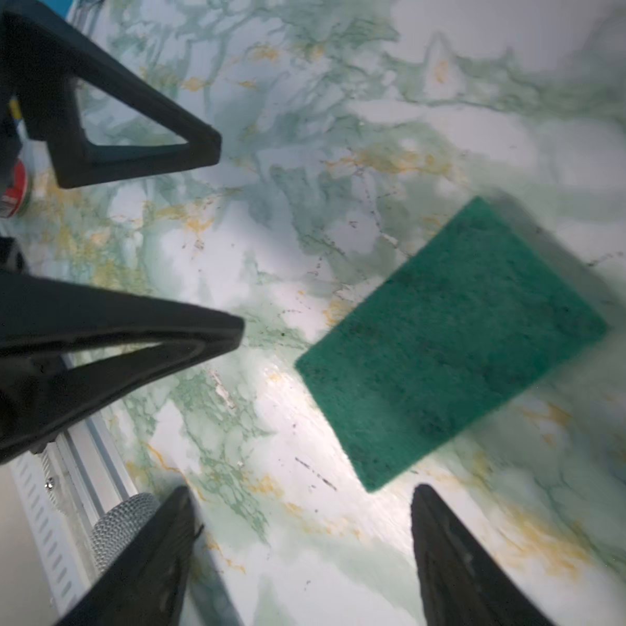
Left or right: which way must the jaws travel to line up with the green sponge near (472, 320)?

right

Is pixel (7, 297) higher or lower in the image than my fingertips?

higher

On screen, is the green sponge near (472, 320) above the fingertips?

yes

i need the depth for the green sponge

148 mm

